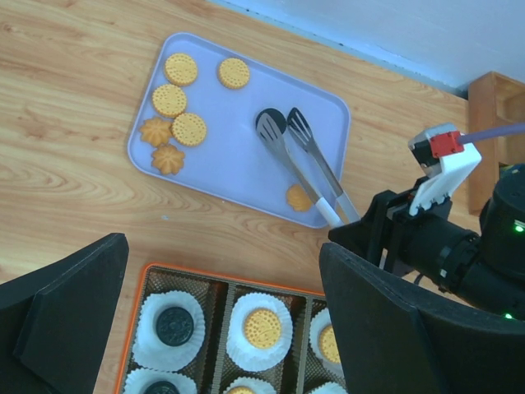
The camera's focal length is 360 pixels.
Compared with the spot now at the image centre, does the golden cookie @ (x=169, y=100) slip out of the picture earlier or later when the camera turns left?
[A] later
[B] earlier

A

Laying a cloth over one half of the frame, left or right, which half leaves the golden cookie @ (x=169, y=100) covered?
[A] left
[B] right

A

